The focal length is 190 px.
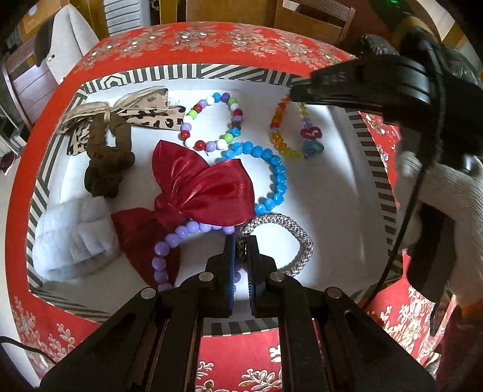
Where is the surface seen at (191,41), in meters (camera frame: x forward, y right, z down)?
(0.235, -0.085, -0.276)

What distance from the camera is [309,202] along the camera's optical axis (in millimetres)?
158

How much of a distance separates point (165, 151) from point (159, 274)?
82 mm

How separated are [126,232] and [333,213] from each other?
0.173 metres

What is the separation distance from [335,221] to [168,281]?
0.485 ft

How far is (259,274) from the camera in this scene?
0.082 metres

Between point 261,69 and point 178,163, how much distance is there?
0.446 feet

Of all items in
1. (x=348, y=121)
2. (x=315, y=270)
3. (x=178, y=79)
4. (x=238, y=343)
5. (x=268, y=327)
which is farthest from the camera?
(x=348, y=121)

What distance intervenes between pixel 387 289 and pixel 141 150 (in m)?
0.299

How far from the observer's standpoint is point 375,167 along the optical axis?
0.511ft

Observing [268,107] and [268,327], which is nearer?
[268,327]

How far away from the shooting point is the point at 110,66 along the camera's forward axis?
0.192m

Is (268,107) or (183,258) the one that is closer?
(183,258)

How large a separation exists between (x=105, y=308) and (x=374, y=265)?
24.7cm

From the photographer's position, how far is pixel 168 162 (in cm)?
12.1

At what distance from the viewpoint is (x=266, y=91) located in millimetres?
190

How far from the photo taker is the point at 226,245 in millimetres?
110

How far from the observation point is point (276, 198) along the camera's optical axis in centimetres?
14.6

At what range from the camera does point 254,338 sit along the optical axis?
0.374ft

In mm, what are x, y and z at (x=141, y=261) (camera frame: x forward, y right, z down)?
(110, -67, 44)

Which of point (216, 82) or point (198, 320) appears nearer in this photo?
point (198, 320)

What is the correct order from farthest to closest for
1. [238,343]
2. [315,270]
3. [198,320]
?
[315,270], [238,343], [198,320]

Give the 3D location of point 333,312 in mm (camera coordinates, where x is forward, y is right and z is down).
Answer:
(53, 35, 43)
